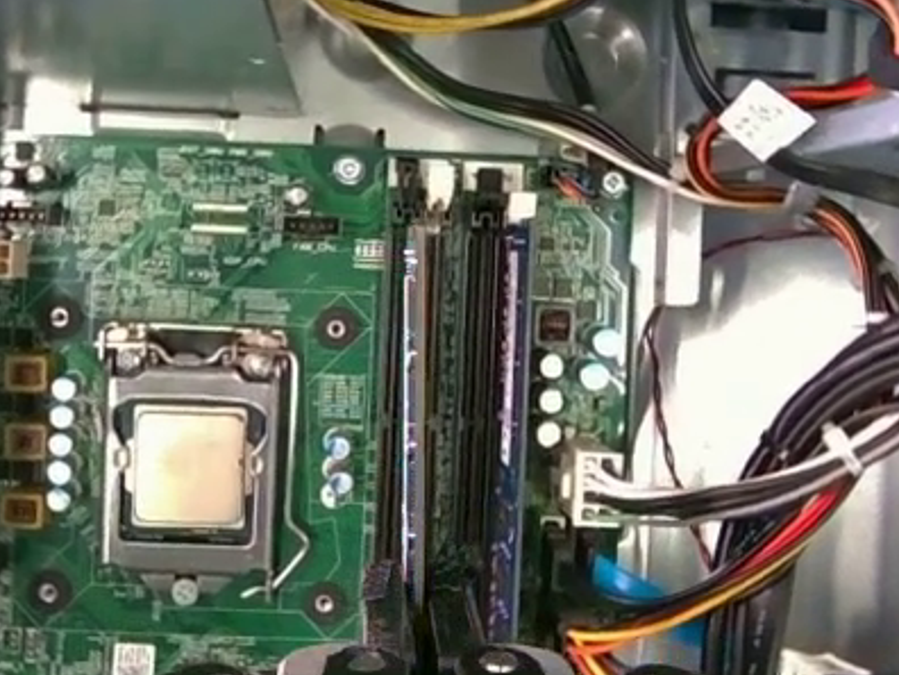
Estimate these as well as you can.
> To push the motherboard at <94, 412> off the farther of the photo's left and right edges, which side of it do I poke, left or right?
left
> If you kept only the pixel columns with index below width / 2, would the part of the motherboard at <94, 412> still be visible?
yes
